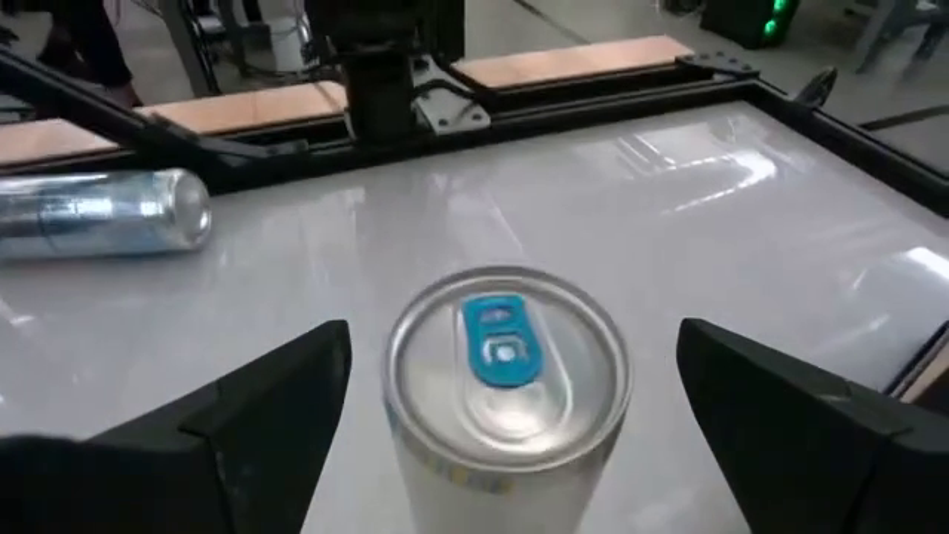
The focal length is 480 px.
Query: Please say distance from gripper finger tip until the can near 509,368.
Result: 1.2 centimetres.
